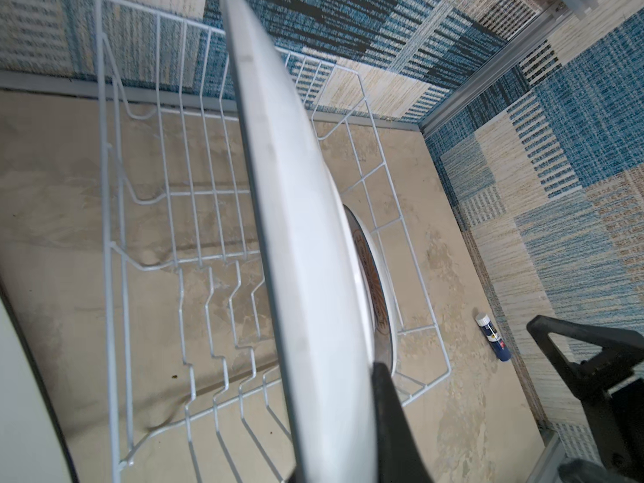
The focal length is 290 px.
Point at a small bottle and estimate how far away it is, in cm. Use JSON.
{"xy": [483, 321], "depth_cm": 60.1}
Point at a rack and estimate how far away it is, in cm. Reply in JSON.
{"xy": [174, 61], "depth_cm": 39.6}
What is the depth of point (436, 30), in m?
0.516
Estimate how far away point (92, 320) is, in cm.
28.5
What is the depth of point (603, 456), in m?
0.202
